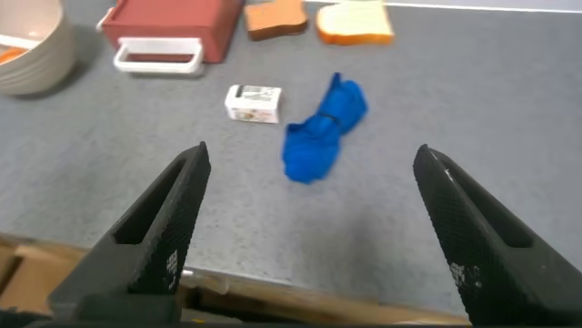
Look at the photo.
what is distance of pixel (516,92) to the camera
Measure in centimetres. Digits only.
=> 46.0
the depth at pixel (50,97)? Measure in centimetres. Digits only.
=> 52.8
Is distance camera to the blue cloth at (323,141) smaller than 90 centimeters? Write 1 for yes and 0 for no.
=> 1
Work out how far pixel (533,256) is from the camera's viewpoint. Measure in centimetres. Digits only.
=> 7.2
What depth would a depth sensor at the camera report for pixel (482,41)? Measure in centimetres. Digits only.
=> 52.3
